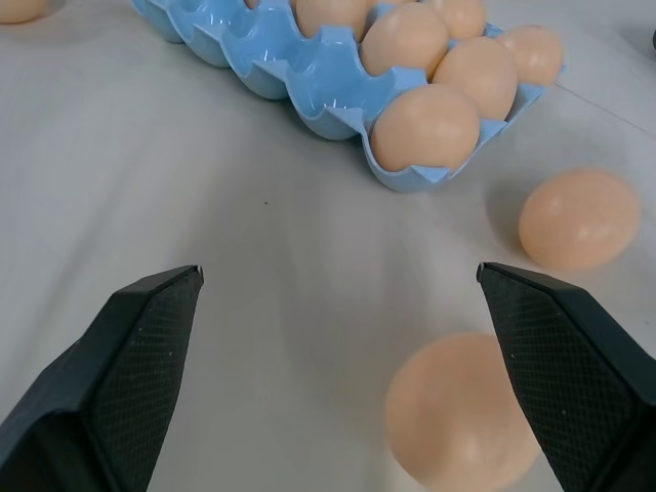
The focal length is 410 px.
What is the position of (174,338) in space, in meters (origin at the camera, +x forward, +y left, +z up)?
(0.084, 0.031, -0.020)

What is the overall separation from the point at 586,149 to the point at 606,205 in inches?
3.99

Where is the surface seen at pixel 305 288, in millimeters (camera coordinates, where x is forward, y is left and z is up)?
(163, 7, -18)

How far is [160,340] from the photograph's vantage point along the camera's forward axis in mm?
76

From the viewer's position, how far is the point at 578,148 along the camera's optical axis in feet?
0.810

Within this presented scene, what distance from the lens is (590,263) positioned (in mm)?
171

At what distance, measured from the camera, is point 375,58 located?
0.219m

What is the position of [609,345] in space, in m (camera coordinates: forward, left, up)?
(0.062, -0.045, -0.016)

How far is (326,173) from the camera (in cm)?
20.8

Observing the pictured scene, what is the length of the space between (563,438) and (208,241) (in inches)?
5.57

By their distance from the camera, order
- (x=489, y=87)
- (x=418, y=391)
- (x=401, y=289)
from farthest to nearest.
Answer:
(x=489, y=87) > (x=401, y=289) > (x=418, y=391)

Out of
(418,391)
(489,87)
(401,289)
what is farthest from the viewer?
(489,87)

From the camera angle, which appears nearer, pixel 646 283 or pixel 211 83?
pixel 646 283

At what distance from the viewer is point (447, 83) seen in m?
0.207

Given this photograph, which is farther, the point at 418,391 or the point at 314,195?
the point at 314,195

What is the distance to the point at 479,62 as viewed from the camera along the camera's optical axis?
20.9 cm

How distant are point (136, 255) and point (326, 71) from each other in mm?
139

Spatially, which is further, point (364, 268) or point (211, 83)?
point (211, 83)

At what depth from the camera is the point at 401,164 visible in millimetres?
189

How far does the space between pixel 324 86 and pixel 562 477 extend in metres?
0.203

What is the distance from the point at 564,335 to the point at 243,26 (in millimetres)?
242

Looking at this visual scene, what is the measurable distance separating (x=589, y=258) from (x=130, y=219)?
19.7 cm

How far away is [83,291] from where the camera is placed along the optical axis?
152 mm
